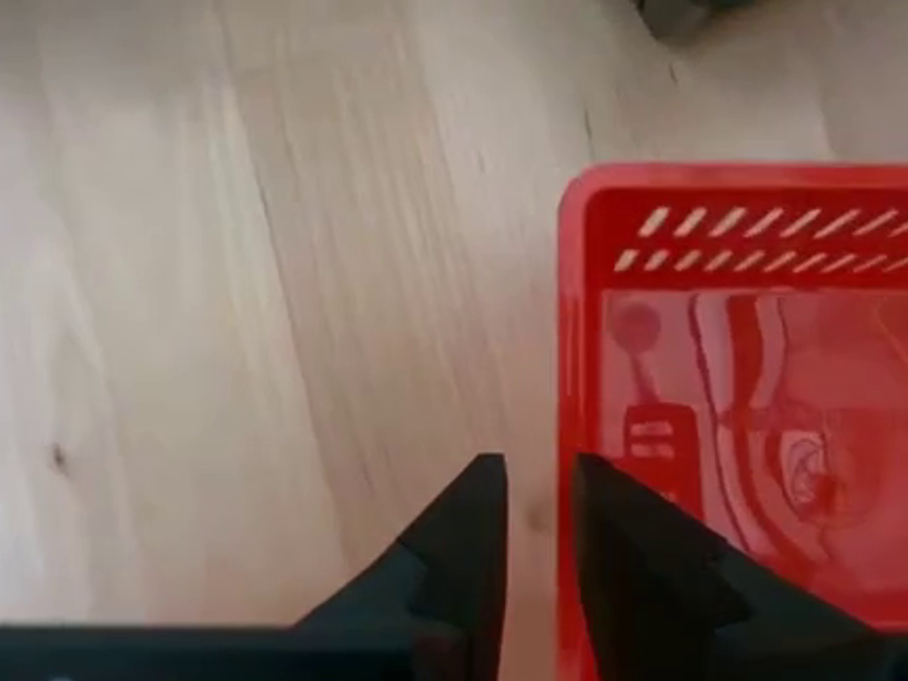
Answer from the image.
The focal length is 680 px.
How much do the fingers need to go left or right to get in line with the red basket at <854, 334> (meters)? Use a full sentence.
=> Taken left-right from the claw, the red basket at <854, 334> is located 0.081 meters to the right.
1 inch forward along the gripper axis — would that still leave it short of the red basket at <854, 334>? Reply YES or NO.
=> YES.
